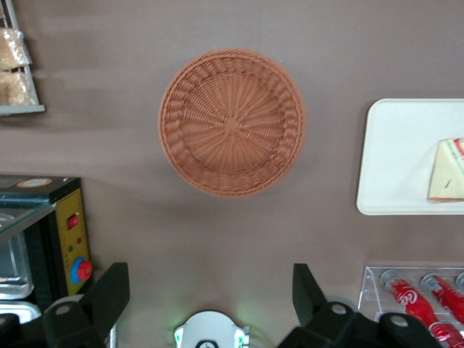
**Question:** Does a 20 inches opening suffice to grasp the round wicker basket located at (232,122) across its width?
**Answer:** yes

